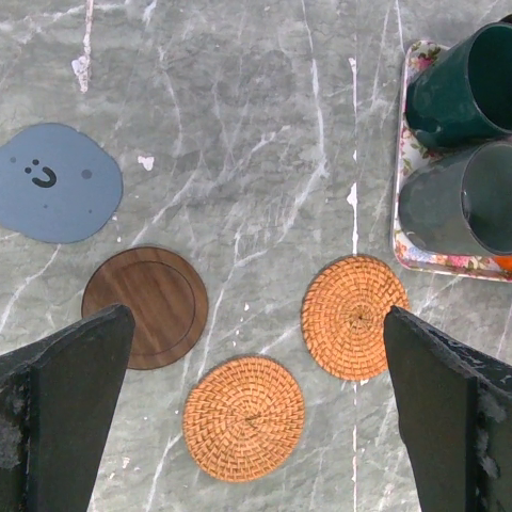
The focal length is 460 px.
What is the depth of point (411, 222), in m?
0.405
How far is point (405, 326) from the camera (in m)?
0.126
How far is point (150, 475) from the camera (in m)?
0.342
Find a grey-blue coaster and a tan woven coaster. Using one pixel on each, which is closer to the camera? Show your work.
Grey-blue coaster: at (50, 181), depth ≈ 32.2 cm
Tan woven coaster: at (245, 400), depth ≈ 36.4 cm
Compare the depths: 32.2 < 36.4
Closer to the camera: grey-blue coaster
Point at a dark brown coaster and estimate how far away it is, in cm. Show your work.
Pixel: (144, 280)
Opposite edges: (109, 259), (189, 349)
Apparent span = √((189 - 109)² + (349 - 259)²) = 120 px
Actual span ≈ 8.9 cm
Distance = focal length · actual span / apparent span = 460 · 8.9 / 120 = 34.1 cm
